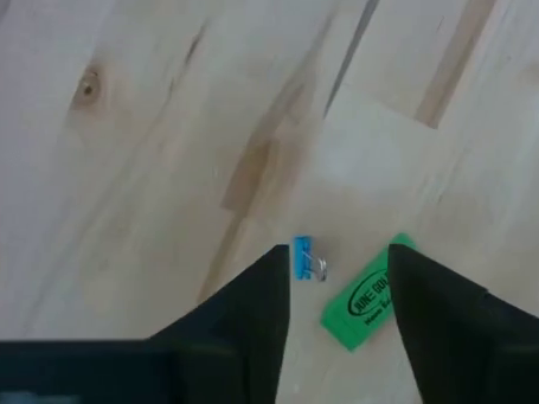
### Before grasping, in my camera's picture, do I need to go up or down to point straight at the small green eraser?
down

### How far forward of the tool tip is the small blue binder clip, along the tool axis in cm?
3.4

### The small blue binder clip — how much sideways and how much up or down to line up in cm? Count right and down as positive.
(-0.9, +2.1)

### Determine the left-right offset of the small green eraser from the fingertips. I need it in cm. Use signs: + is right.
+1.0

